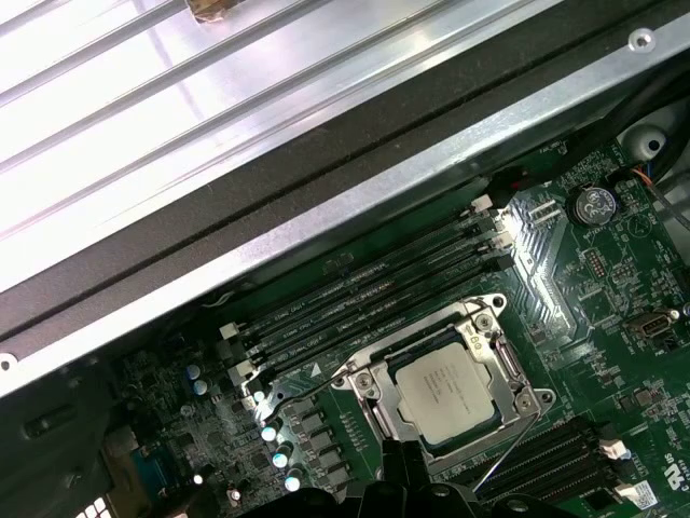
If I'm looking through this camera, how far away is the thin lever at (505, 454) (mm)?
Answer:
216 millimeters.
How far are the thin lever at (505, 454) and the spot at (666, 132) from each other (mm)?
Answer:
184 millimeters.
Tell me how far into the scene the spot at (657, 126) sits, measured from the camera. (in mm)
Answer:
214 millimeters.
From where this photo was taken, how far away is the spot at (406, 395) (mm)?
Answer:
212 millimeters.
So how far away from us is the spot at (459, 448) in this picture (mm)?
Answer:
212 millimeters.
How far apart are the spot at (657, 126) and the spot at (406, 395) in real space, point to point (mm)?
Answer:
186 millimeters.
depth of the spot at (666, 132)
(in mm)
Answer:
215 millimeters.
